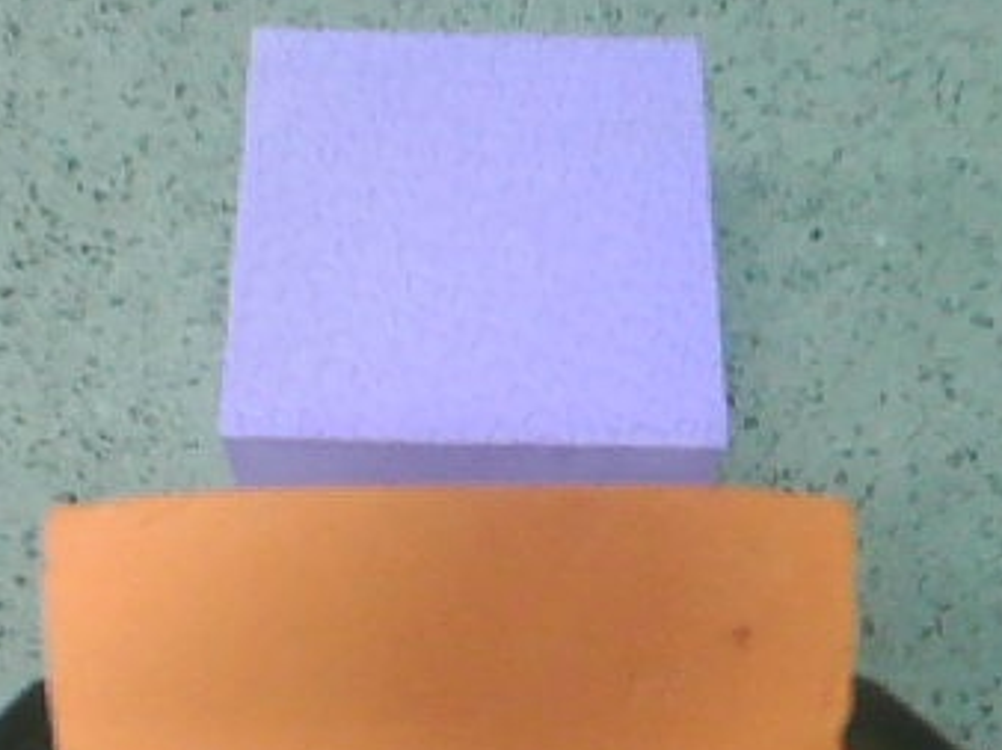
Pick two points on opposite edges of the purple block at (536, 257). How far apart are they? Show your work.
Real size ~ 5.9 cm
Edge pixels: (235, 257), (715, 257)
Size in the image = 715 - 235 = 480 px
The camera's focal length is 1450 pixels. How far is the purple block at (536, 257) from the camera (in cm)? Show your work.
Depth = focal length * real size / size in the image = 1450 * 5.9 / 480 = 17.8 cm
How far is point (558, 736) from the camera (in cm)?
10.2
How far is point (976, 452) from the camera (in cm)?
23.6
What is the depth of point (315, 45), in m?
0.194
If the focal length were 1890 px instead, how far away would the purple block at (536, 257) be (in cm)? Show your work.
Depth = focal length * real size / size in the image = 1890 * 5.9 / 480 = 23.2 cm
